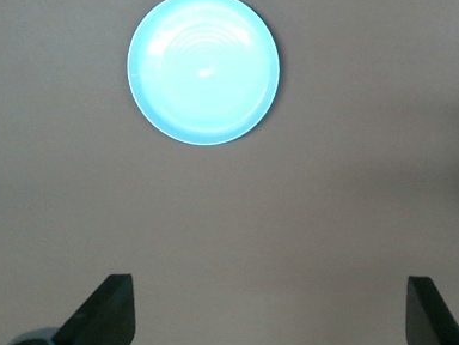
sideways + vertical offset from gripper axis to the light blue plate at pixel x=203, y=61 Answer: 10.9 centimeters to the left, then 10.7 centimeters up
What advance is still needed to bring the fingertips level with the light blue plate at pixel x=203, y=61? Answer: 42.2 centimeters
